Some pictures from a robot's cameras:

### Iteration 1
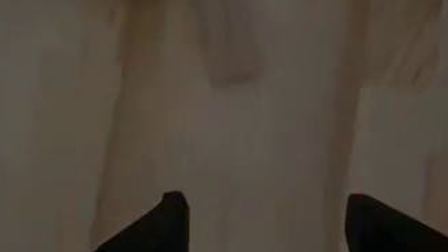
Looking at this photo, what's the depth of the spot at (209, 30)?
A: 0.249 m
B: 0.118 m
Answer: A
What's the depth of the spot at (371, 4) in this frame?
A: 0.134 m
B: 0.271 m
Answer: B
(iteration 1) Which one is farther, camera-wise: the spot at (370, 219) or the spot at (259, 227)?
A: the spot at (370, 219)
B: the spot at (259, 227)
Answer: B

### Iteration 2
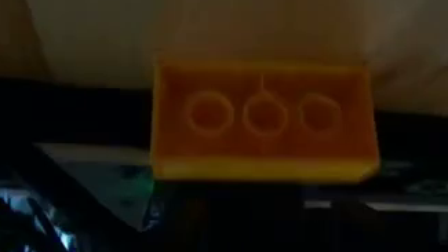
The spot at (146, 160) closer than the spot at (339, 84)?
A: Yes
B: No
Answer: B
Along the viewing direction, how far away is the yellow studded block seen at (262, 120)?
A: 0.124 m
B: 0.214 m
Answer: A
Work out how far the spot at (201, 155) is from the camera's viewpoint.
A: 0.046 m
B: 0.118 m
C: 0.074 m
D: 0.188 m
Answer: B

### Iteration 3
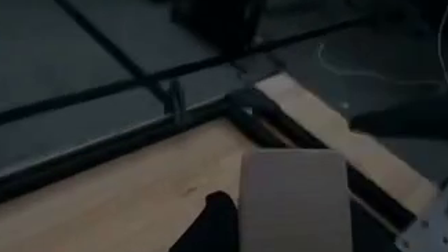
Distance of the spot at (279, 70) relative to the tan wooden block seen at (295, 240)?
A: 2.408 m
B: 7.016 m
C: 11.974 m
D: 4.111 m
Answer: A
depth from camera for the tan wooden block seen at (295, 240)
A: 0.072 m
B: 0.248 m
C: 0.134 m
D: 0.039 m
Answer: A
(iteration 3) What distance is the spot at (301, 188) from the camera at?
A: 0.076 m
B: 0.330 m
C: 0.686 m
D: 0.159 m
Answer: A

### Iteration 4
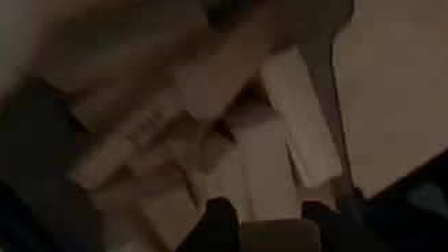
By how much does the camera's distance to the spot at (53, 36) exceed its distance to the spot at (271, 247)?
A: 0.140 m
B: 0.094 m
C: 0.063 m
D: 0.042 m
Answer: A

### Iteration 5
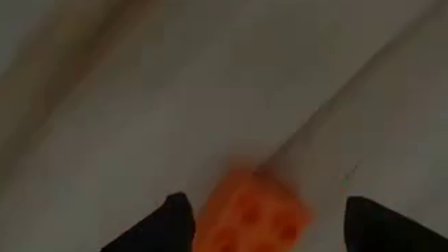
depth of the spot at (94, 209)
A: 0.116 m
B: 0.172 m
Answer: B
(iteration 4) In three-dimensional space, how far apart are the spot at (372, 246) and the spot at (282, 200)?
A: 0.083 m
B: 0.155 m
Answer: B
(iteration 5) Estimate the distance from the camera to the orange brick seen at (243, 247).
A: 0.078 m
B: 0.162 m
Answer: B
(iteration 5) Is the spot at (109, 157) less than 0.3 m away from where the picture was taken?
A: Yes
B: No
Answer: A
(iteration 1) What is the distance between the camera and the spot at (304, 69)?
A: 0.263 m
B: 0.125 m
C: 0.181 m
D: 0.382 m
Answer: A
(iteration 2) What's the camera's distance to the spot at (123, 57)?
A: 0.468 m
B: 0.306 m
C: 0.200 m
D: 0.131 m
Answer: D
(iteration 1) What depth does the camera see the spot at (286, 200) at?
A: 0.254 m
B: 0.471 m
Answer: A
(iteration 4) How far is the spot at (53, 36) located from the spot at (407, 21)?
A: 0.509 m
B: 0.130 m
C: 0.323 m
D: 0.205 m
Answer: D
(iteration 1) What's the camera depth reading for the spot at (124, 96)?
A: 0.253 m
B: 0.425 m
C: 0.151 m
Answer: A
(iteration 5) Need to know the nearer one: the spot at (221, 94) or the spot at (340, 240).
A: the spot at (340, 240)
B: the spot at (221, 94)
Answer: B
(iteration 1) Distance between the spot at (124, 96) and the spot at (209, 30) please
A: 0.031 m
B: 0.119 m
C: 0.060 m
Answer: C
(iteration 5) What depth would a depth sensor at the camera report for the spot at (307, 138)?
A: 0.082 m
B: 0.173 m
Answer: B
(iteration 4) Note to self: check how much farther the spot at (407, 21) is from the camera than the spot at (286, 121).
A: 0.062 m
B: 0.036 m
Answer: A
